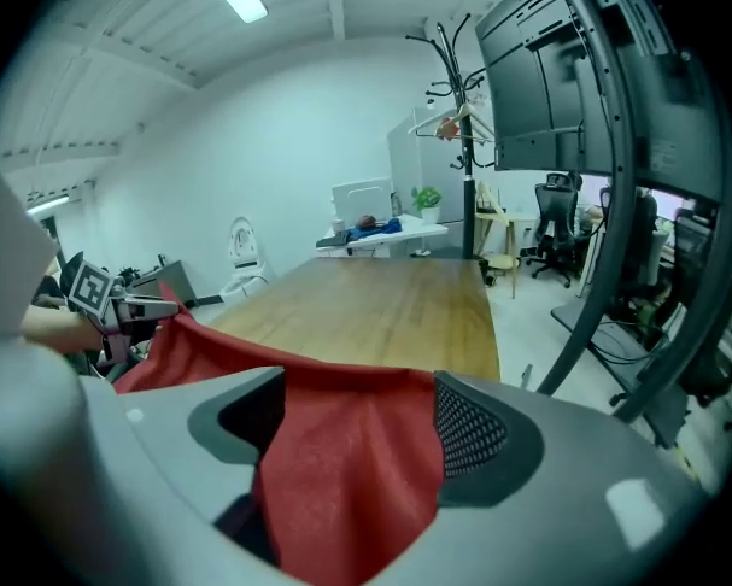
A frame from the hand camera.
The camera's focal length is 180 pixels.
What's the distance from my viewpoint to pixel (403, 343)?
26.1 cm

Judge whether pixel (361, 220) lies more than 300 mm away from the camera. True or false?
true

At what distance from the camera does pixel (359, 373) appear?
20.6 cm

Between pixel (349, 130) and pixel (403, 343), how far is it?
186.5 cm

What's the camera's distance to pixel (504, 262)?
137.5 cm

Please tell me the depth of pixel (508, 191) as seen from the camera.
154.8 cm

